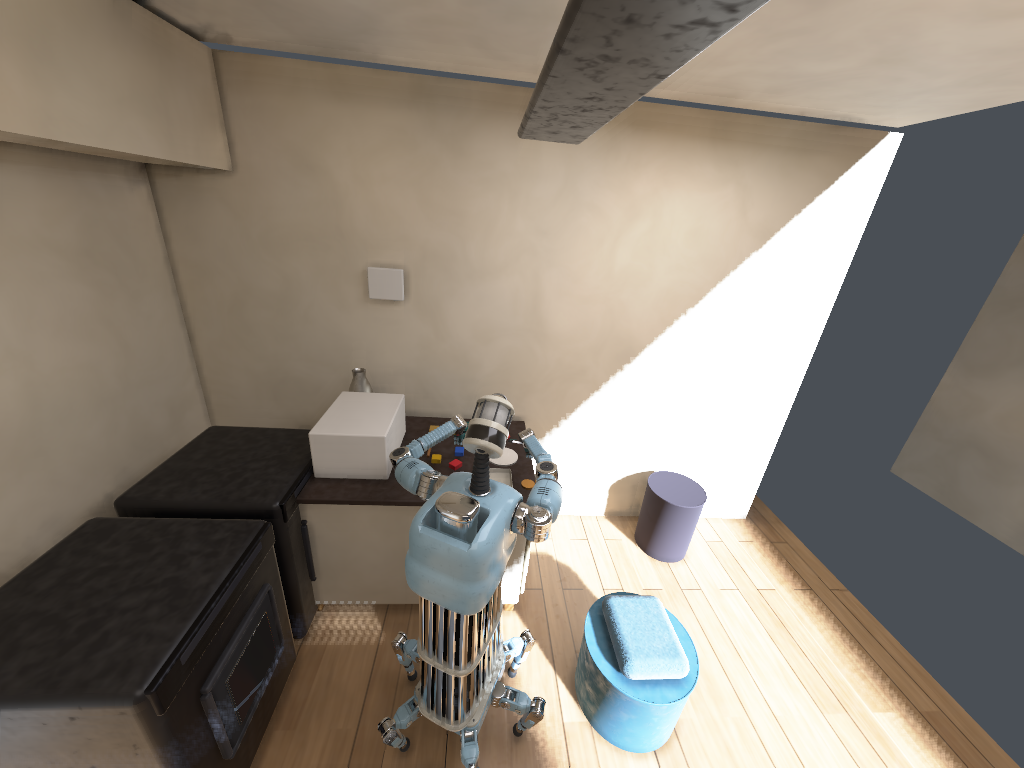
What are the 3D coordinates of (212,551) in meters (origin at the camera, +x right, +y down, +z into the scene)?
(-1.088, 0.608, 1.404)

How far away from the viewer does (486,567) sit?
116.5 cm

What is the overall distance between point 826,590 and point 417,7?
379.9 centimetres

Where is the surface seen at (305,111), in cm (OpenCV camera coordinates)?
(-101.6, -134.1, 190.2)

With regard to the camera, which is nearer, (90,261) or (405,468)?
(405,468)

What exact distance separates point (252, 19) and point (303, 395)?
71.74 inches

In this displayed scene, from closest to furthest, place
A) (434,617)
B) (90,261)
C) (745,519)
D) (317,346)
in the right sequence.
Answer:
(434,617)
(90,261)
(317,346)
(745,519)

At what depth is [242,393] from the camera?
97.01 inches

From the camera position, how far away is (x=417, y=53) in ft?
5.513

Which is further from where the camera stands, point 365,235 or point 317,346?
point 317,346

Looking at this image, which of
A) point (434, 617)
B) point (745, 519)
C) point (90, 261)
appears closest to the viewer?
point (434, 617)

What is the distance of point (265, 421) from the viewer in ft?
8.372

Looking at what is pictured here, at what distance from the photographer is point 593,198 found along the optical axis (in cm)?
214.2

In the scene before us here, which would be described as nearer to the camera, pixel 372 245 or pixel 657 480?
pixel 372 245

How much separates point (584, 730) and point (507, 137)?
2878mm

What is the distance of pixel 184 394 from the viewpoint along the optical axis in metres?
2.292

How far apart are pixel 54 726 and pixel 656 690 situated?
1.906 metres

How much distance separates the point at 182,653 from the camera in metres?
1.107

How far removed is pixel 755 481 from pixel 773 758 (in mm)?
1752

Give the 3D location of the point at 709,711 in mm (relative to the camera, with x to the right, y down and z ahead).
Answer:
(952, 1579, 1864)

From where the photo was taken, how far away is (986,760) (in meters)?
1.775

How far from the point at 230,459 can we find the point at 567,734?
2031 mm

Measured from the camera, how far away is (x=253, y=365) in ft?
7.860
